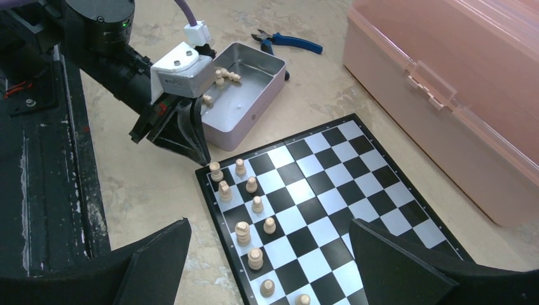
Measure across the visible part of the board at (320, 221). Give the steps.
Actual size: about 28.2 cm
Edge pixels: (227, 257), (413, 186)
Apparent size = sqrt((413 - 227)^2 + (257 - 186)^2) = 199 px
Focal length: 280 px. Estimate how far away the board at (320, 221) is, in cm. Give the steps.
Distance from the camera = focal length * actual size / apparent size = 280 * 28.2 / 199 = 39.7 cm
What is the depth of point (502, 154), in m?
0.329
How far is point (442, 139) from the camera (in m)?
0.408
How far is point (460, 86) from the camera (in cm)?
35.3
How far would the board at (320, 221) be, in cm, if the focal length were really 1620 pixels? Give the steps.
Distance from the camera = focal length * actual size / apparent size = 1620 * 28.2 / 199 = 229.6 cm
